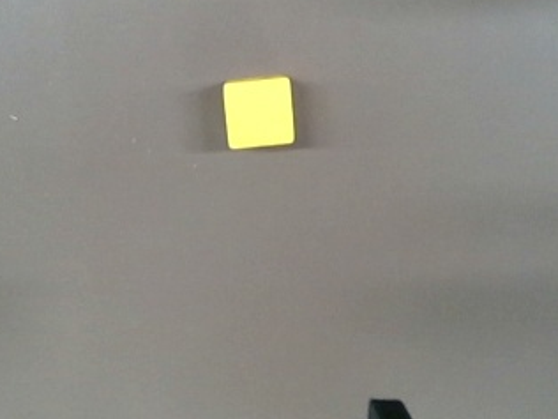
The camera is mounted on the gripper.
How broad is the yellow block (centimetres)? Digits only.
4.8
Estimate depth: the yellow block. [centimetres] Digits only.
50.8
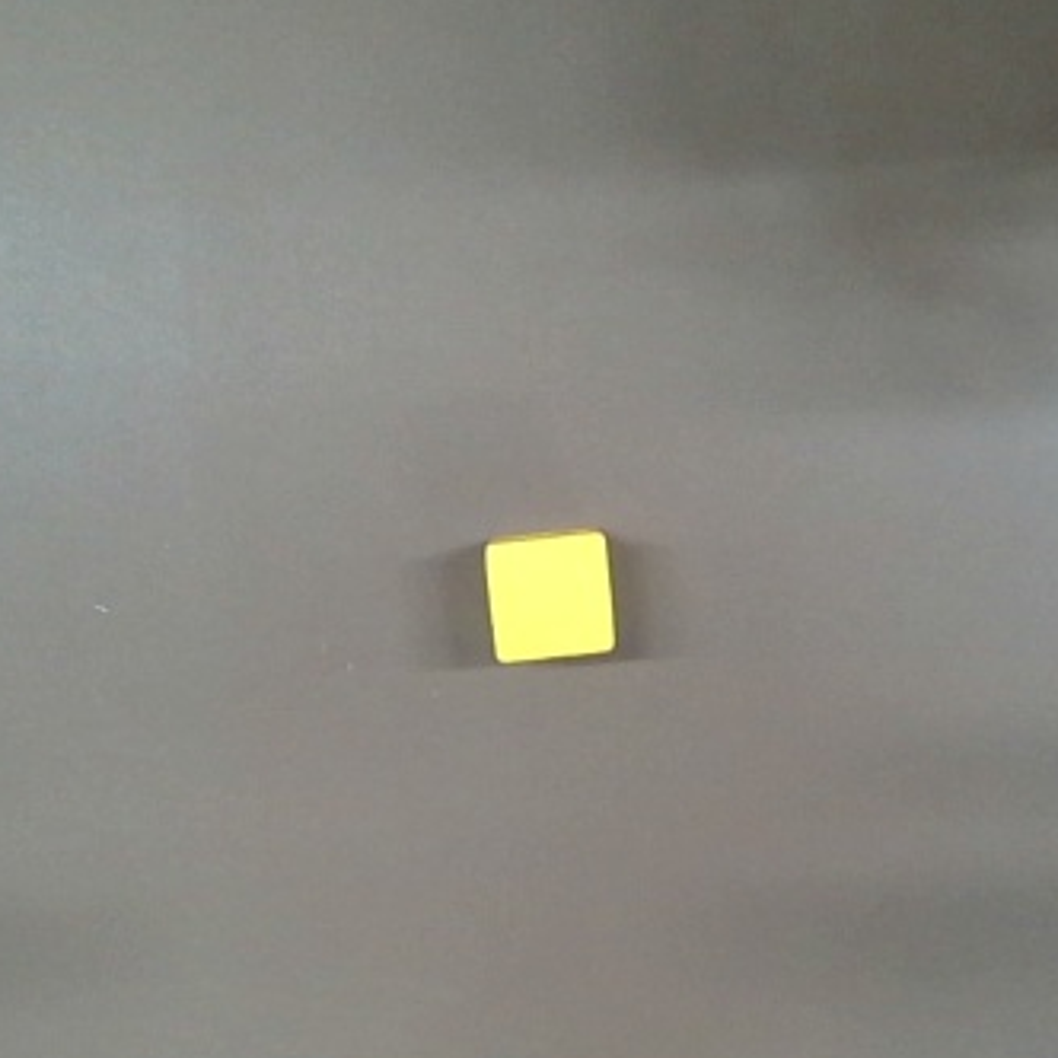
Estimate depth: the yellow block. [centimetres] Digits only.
50.6
